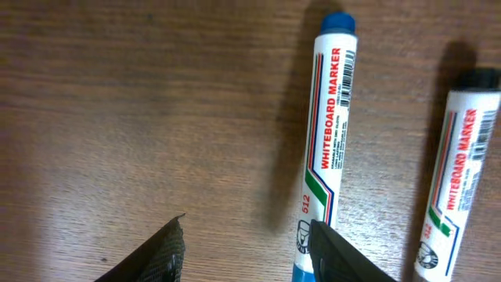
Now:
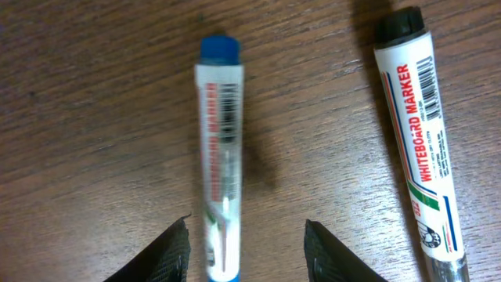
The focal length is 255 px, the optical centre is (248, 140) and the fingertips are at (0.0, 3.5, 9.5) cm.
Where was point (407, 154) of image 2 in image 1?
[441, 182]
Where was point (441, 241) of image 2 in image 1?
[437, 264]
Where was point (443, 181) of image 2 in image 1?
[461, 214]
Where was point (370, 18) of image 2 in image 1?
[454, 65]
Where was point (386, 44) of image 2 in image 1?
[465, 88]
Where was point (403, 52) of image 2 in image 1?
[477, 99]
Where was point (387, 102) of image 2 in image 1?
[442, 136]
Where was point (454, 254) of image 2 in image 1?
[444, 278]
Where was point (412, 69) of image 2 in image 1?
[478, 115]
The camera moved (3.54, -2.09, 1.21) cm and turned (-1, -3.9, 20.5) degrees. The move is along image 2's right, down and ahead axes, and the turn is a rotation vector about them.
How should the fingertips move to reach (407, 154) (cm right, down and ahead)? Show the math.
In image 1: (441, 182)
Lens distortion: small
Without the rotation = (441, 182) rotated by (1, 3.9, -20.5) degrees = (471, 102)
Shift in x = 471 - 407 = 64 px
Pixels from centre = 471 - 248 = 223 px
Depth = (focal length · move right - pixels from centre · move ahead) / shift = (255 · 3.54 - 223 · 1.21) / 64 = (902.7 - 269.83) / 64 = 632.87 / 64 = 9.9 cm
Right of the camera = (x - centre x) · depth / focal length = (407 - 248) · 9.9 / 255 = 6.2 cm
Down from the camera = (y - centre y) · depth / focal length = (154 - 140) · 9.9 / 255 = 0.5 cm
From the fingertips = (right, down, depth) - fingertips = (6.2, 0.5, 9.9) - (0.0, 3.5, 9.5) = (6.2, -3.0, 0.4) cm
Between the fingers? no
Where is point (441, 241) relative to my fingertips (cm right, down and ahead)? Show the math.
In image 1: (437, 264)
Lens distortion: small
Without the rotation = (437, 264) rotated by (1, 3.9, -20.5) degrees = (497, 185)
Shift in x = 497 - 441 = 56 px
Pixels from centre = 497 - 248 = 249 px
Depth = (focal length · move right - pixels from centre · move ahead) / shift = (255 · 3.54 - 249 · 1.21) / 56 = (902.7 - 301.29) / 56 = 601.41 / 56 = 10.7 cm
Right of the camera ≈ 8.2 cm
Down from the camera ≈ 4.4 cm
From the fingertips = (right, down, depth) - fingertips = (8.2, 4.4, 10.7) - (0.0, 3.5, 9.5) = (8.2, 0.9, 1.2) cm
Between the fingers? no
